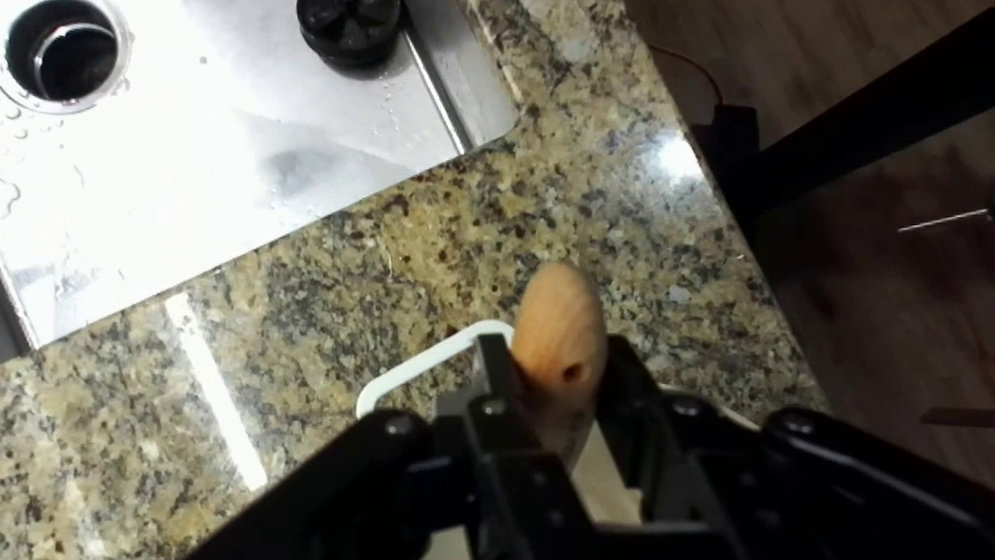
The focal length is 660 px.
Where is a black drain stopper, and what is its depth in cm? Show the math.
Location: (349, 20)
Edge pixels: (301, 29), (399, 29)
Apparent span = 399 − 301 = 98 px
Actual span ≈ 7.8 cm
Depth = focal length × actual span ÷ apparent span = 660 × 7.8 ÷ 98 = 52.5 cm
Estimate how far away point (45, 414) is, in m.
0.375
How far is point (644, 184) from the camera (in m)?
0.405
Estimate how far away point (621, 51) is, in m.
0.410
